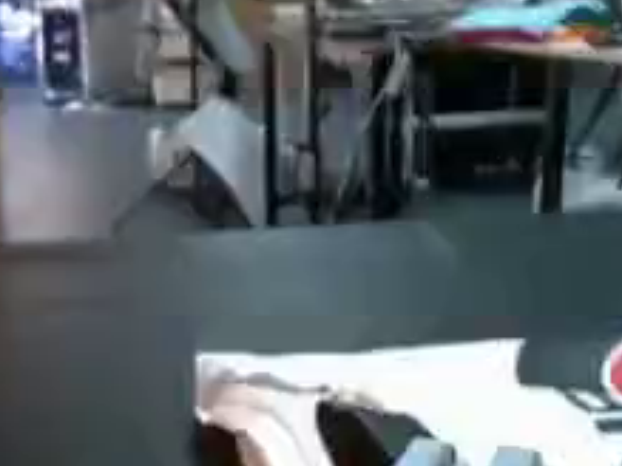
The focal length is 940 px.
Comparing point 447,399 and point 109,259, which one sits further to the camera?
point 109,259

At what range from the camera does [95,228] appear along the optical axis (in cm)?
362.4

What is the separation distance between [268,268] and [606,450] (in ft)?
1.00

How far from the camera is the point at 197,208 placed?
149.40 inches

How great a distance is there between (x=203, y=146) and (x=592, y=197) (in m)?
1.29

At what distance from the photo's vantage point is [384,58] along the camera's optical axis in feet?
8.29

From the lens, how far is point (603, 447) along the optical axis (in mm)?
387

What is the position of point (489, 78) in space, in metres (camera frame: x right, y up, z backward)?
(0.751, 0.682, -4.346)

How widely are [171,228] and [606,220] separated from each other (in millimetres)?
2925

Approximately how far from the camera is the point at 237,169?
3.51 metres

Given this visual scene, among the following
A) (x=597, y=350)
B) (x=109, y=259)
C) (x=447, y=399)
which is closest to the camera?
(x=447, y=399)

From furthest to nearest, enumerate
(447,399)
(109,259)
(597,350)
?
(109,259) > (597,350) > (447,399)

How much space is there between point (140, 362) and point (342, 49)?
84.73 inches

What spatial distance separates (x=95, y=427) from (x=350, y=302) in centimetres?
20.8

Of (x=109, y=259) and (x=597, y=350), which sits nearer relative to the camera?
(x=597, y=350)

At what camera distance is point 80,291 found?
0.61 meters

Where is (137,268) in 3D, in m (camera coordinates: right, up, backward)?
(-0.121, -0.025, -0.645)

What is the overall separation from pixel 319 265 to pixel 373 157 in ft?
6.05

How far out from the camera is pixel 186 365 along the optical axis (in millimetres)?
502

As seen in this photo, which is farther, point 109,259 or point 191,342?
point 109,259

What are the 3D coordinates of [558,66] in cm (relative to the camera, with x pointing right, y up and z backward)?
(62.4, 43.8, -263.4)

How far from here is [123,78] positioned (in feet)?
21.61

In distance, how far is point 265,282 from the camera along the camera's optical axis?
0.63 metres
